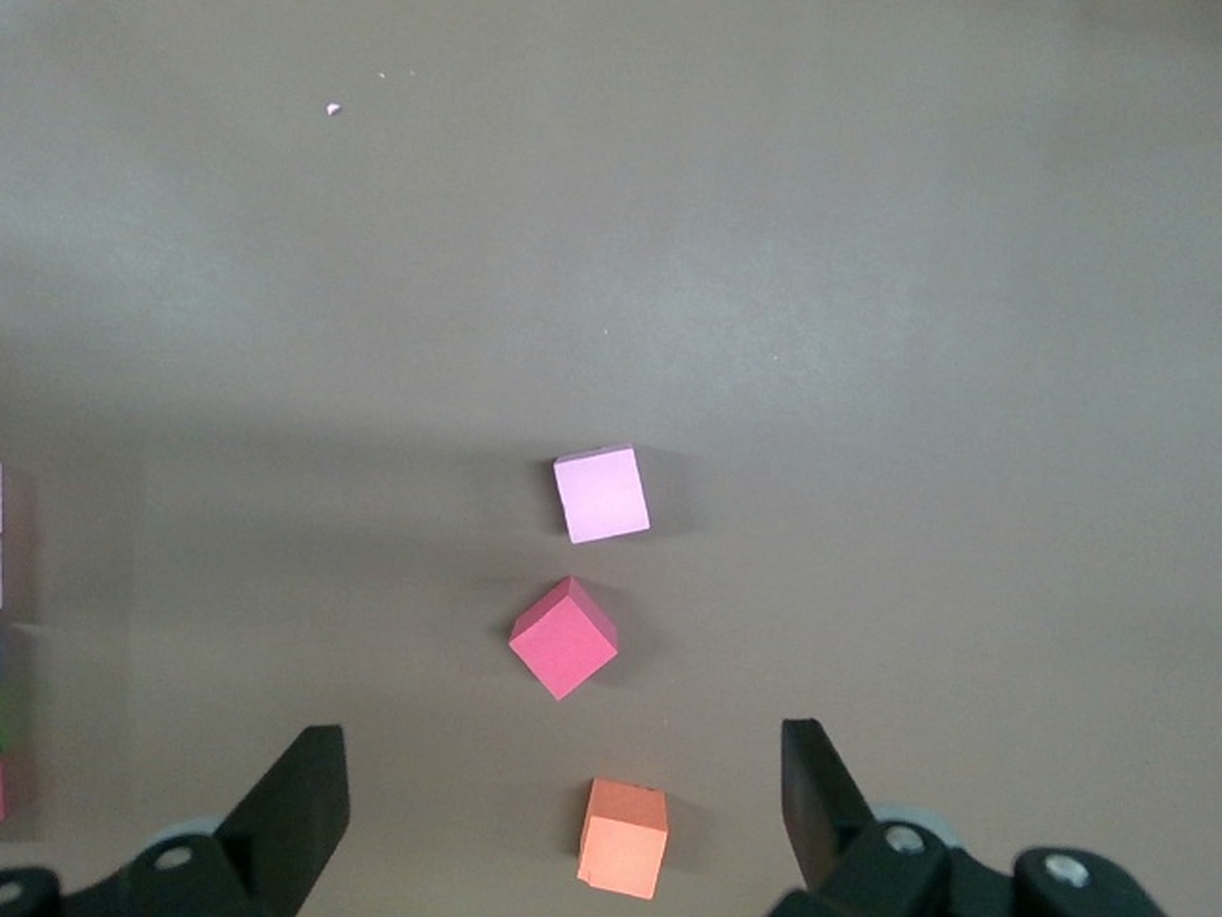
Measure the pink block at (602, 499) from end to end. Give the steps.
Physical size ≈ 6.3 cm
Endpoints: (593, 452), (610, 536)
Apparent size = √((610 - 593)² + (536 - 452)²) = 86 px
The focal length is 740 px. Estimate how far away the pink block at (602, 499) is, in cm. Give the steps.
Depth = focal length × physical size / apparent size = 740 × 6.3 / 86 = 54.2 cm
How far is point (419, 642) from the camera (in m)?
0.613
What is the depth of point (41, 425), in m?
0.594
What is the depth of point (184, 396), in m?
0.591
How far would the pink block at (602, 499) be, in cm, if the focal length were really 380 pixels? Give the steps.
Depth = focal length × physical size / apparent size = 380 × 6.3 / 86 = 27.8 cm
